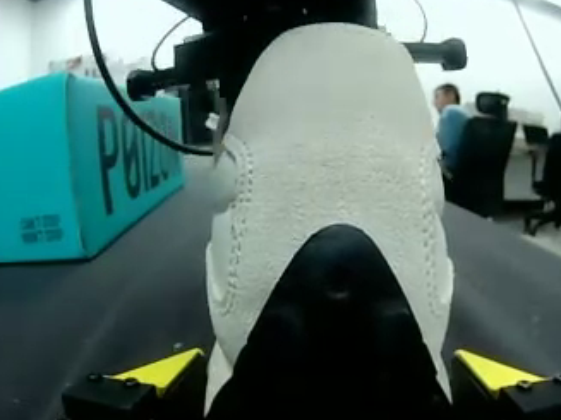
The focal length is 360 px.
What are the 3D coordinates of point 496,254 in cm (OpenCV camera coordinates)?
(17.0, 3.4, 24.9)

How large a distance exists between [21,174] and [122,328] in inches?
7.32

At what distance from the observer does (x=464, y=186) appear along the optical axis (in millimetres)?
2021

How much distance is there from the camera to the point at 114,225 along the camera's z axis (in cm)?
33.3

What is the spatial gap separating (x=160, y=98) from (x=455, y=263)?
45.3 centimetres

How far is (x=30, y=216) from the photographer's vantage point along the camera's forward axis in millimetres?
264

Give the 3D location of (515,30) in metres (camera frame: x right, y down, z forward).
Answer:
(2.399, -1.984, 2.905)

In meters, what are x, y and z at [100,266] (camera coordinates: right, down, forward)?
(-0.149, 0.044, 0.269)

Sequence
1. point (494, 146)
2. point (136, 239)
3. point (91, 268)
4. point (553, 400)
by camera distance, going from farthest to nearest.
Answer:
point (494, 146), point (136, 239), point (91, 268), point (553, 400)

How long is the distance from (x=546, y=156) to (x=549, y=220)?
0.647 m

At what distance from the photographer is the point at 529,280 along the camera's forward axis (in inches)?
7.84

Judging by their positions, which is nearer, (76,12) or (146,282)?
(146,282)

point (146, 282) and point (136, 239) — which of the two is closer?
point (146, 282)

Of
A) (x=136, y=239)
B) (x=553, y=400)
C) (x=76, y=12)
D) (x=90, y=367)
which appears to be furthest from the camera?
(x=76, y=12)

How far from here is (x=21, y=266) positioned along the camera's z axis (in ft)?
0.884

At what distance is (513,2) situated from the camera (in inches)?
111.07

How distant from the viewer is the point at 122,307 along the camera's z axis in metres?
0.201

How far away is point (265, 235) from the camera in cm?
8.2

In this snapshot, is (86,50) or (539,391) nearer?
(539,391)

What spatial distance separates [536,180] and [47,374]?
11.071 ft

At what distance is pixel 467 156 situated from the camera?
1928 millimetres

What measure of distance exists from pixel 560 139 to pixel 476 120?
40.62 inches

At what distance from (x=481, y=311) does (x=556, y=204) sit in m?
3.104
